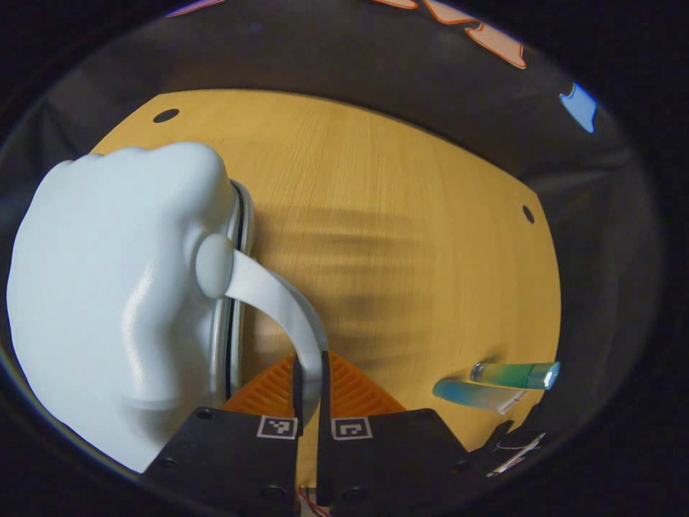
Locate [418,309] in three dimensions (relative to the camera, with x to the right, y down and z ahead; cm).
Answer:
(9.7, 7.4, 28.0)

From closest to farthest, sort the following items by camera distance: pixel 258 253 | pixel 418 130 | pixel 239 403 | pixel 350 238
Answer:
pixel 239 403 < pixel 258 253 < pixel 350 238 < pixel 418 130

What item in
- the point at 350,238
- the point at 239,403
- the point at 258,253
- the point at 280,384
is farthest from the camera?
the point at 350,238

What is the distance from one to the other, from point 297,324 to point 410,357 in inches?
7.95

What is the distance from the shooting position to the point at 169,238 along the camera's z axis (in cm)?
7.7

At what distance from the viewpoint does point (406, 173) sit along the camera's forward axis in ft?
1.164

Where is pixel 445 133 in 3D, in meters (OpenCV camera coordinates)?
(0.247, -0.330, 0.427)

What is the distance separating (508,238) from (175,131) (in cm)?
68.5

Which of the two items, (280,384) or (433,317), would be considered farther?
(433,317)

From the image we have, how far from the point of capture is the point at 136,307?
65 millimetres

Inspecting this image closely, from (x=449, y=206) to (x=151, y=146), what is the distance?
53.1 cm

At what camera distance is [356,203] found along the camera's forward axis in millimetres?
303

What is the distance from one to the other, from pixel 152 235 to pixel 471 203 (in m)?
0.469

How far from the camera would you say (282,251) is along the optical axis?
9.89 inches

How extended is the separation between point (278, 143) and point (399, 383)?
16.35 inches

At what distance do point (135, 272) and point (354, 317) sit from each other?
22.1 centimetres

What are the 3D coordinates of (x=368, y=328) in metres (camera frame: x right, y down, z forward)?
(0.029, 0.091, 0.252)

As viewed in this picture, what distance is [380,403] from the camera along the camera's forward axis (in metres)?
0.082

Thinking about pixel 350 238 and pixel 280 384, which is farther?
pixel 350 238

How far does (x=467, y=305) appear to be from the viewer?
1.010 ft

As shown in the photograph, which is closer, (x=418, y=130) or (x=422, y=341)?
(x=422, y=341)

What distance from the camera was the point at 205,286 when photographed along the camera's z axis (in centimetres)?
9.4

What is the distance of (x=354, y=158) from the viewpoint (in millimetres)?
332
